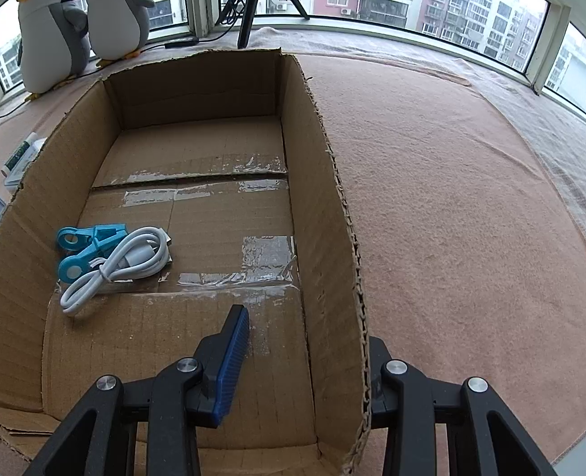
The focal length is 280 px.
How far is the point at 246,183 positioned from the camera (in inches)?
7.18

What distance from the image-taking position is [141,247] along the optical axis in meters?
0.133

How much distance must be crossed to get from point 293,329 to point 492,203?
0.648 feet

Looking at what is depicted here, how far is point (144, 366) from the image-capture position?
0.111 meters

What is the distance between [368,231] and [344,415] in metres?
0.116

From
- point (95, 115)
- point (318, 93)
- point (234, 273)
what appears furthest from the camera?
point (318, 93)

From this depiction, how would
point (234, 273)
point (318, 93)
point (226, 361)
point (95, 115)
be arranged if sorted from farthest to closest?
point (318, 93) > point (95, 115) > point (234, 273) > point (226, 361)

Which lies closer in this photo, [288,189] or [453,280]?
[453,280]

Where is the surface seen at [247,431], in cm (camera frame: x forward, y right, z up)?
(10.0, -2.0, -8.6)

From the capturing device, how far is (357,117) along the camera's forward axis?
244 mm

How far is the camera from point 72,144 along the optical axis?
0.479 feet

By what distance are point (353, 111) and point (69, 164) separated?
0.832 ft

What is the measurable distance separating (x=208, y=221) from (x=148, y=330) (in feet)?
0.241

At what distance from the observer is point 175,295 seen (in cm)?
13.3

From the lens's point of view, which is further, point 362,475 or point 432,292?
point 432,292

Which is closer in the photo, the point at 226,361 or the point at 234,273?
the point at 226,361

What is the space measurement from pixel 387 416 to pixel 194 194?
6.51 inches

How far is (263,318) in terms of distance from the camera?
131 mm

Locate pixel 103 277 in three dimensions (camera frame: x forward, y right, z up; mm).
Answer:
(118, -98, -20)

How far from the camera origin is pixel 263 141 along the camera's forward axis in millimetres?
205

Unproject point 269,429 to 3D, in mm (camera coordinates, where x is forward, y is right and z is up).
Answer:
(101, -10, -85)

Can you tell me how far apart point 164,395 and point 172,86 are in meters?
0.228

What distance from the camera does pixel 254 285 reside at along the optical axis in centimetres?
14.2
